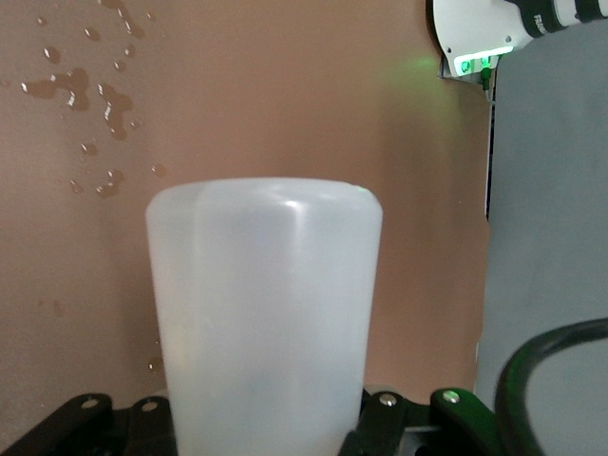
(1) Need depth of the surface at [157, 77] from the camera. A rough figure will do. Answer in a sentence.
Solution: As far as I can tell, the surface at [157, 77] is 29 cm from the camera.
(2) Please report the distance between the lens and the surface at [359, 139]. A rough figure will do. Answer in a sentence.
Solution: The picture puts the surface at [359, 139] at a depth of 46 cm.
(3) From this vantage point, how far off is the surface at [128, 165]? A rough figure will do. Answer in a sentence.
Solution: The distance from the camera to the surface at [128, 165] comes out to 28 cm.
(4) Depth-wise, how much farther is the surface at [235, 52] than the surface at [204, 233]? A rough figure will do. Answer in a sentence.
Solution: The surface at [235, 52] is farther from the camera than the surface at [204, 233] by 23 cm.
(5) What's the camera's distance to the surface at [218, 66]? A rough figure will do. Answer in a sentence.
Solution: Along the camera's viewing axis, the surface at [218, 66] is 32 cm out.
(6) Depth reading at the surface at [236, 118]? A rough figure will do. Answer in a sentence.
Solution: Seen from the camera, the surface at [236, 118] lies at a depth of 34 cm.
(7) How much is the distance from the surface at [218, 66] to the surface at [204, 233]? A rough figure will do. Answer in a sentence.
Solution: The estimated distance from the surface at [204, 233] to the surface at [218, 66] is 27 cm.
